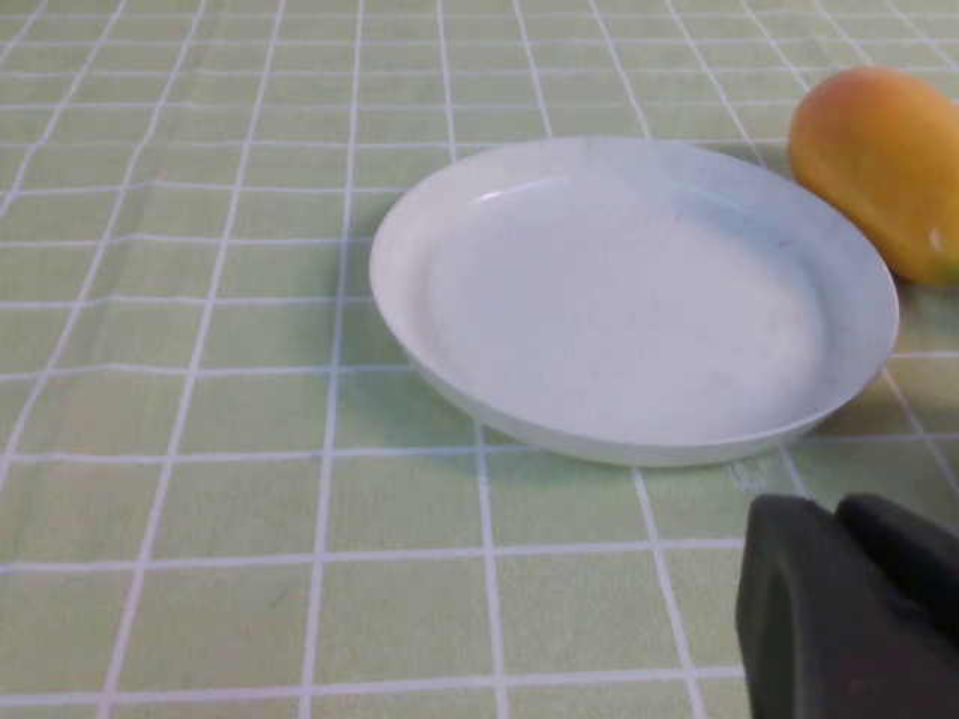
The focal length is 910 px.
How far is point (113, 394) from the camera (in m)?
0.30
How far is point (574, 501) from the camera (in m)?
0.27
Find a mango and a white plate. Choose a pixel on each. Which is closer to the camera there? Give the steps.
Mango: pixel (884, 167), depth ≈ 34.6 cm
White plate: pixel (495, 382), depth ≈ 30.8 cm
Depths: 30.8 < 34.6
Answer: white plate
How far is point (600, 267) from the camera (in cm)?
36.0
